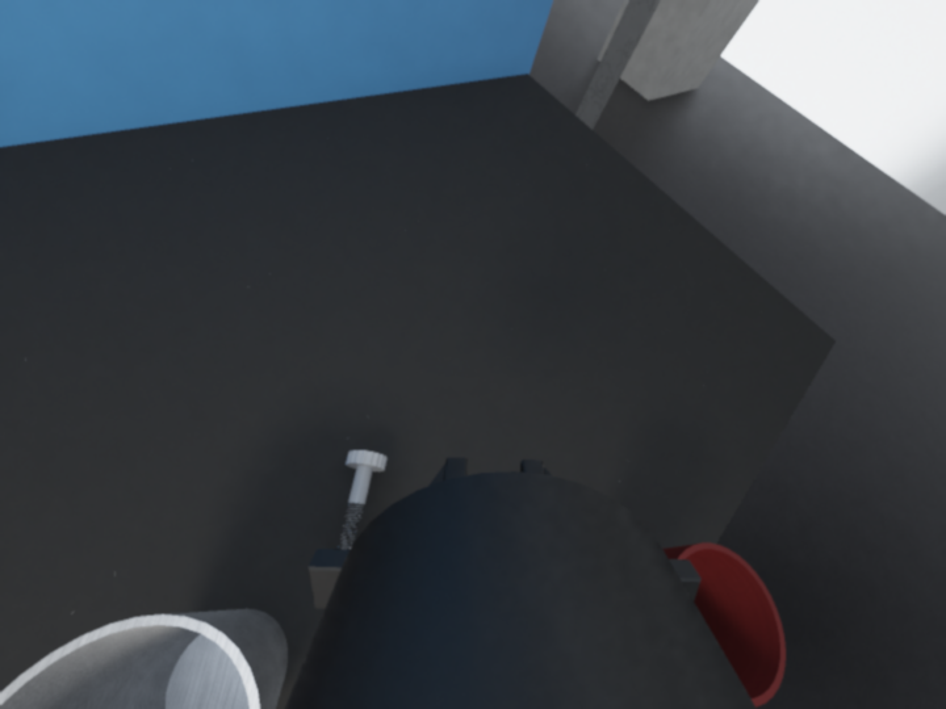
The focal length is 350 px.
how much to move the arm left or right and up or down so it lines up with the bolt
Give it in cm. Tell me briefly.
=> 9.0 cm left and 9.1 cm down.
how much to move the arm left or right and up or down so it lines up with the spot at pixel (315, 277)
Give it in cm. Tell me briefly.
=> 16.7 cm left and 4.2 cm up.
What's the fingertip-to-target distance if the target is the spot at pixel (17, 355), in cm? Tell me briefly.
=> Looks like 36.6 cm.
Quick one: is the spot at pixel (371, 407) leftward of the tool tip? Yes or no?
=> Yes
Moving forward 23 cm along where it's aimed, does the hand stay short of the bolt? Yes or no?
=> No
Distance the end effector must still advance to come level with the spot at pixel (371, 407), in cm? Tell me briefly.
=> Around 15.8 cm forward.
